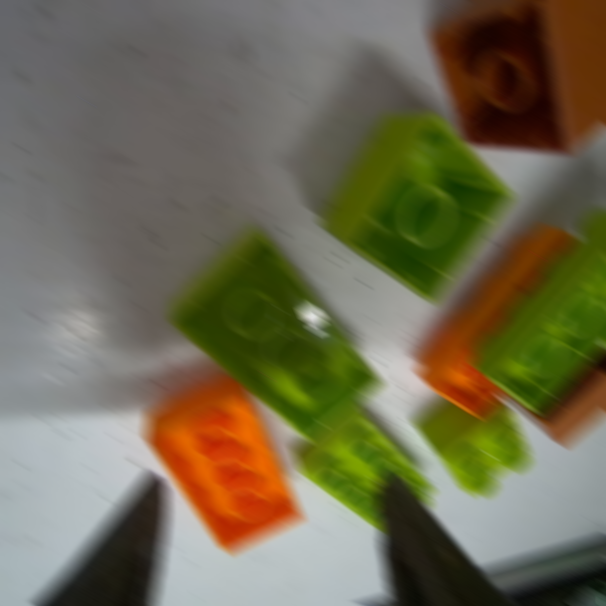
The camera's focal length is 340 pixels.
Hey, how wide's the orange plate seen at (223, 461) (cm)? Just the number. 3.2
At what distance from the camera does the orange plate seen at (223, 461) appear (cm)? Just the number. 11.5
